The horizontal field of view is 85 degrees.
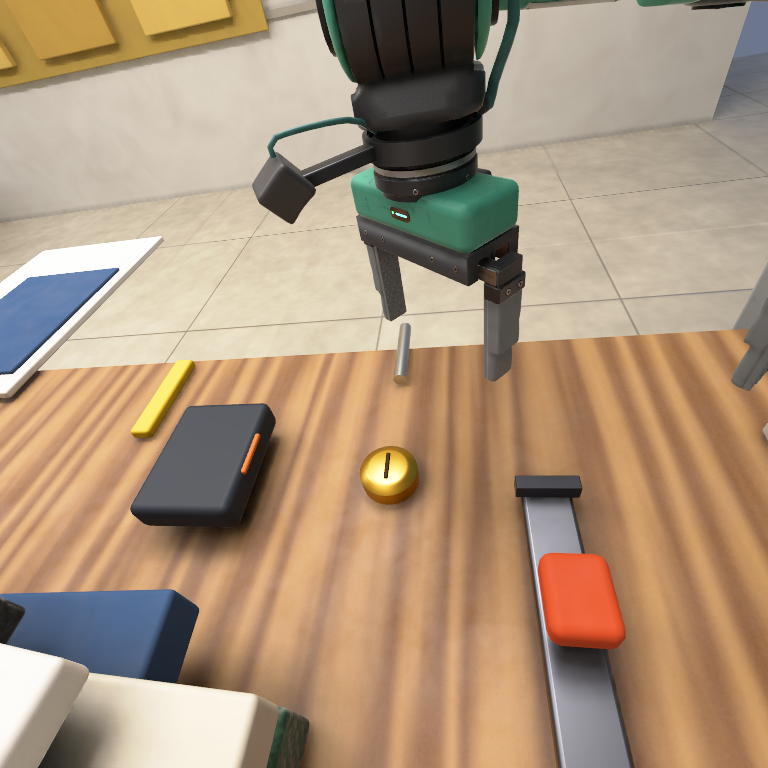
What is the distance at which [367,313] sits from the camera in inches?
76.62

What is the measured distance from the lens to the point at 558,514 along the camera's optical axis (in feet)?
1.128

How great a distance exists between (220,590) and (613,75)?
3659mm

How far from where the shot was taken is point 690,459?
1.229 feet

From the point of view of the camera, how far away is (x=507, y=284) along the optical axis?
25.0cm

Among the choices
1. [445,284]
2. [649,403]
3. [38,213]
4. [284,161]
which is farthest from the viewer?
[38,213]

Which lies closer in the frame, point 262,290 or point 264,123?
point 262,290

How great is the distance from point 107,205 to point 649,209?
13.986 ft

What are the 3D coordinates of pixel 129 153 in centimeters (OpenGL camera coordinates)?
(-209.1, 189.4, -343.8)

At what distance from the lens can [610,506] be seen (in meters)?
0.357

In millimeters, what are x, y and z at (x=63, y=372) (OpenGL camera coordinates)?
(-491, 18, -641)

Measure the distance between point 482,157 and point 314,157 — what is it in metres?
1.303

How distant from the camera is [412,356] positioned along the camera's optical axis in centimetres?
53.4

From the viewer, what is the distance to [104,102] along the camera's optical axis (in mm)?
3186

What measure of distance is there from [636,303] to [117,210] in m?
4.099

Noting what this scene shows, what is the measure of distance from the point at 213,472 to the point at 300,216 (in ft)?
9.302

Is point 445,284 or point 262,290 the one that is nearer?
point 445,284

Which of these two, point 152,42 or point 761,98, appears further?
point 761,98

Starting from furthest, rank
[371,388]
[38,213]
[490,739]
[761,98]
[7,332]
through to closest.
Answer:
[38,213] → [761,98] → [7,332] → [371,388] → [490,739]

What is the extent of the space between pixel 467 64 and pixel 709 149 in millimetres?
3330

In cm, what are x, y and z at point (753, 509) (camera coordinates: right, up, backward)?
(29.7, -10.1, -33.6)

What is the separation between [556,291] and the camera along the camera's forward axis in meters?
1.826

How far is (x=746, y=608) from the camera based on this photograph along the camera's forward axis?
0.291m
